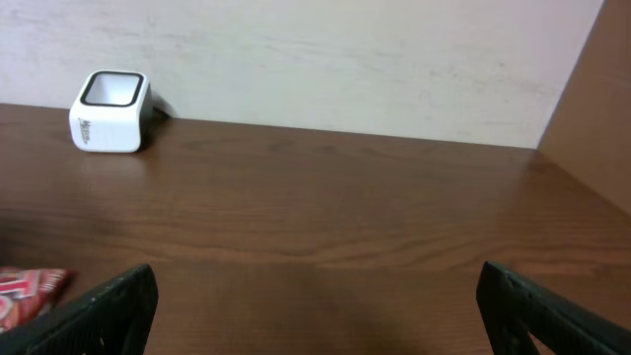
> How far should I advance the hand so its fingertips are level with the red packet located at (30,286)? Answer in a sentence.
In the pointing direction, the distance still to close between the jaws and the red packet located at (30,286) is 11.0 centimeters.
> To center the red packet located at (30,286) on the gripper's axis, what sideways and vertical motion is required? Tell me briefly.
You'd move 21.4 centimeters to the left and 10.4 centimeters down.
